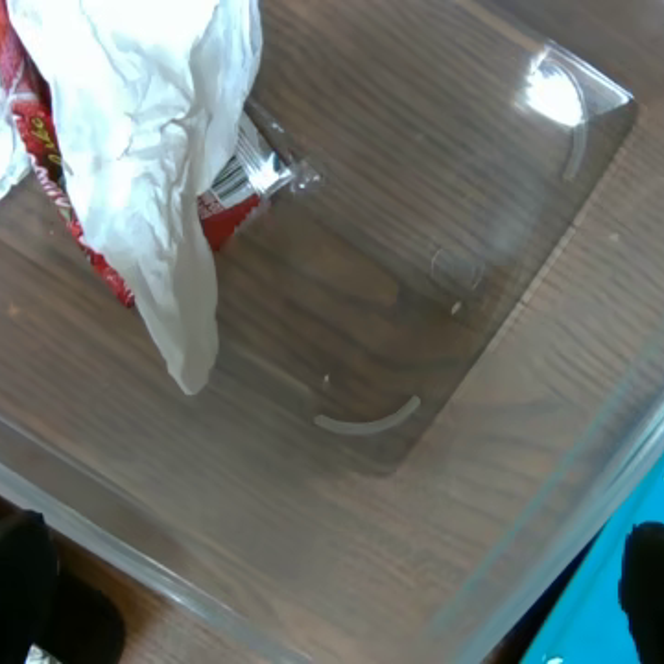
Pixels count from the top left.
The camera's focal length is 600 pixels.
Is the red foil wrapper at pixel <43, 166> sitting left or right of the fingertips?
Left

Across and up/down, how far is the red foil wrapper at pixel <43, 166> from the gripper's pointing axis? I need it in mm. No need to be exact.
Left 86 millimetres and up 40 millimetres

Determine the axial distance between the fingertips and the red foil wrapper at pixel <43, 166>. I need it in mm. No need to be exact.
106 millimetres

